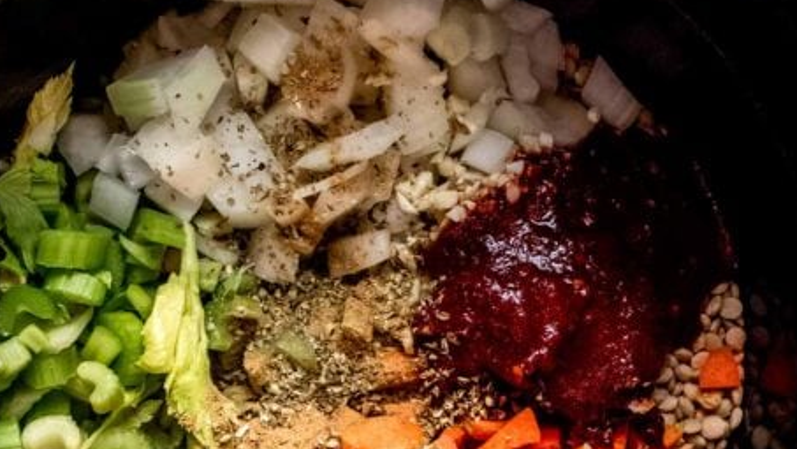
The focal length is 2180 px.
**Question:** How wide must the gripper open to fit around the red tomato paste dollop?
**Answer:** About 8.0 centimetres, judging by the image.

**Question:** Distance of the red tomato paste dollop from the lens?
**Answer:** 56.5 centimetres, roughly.

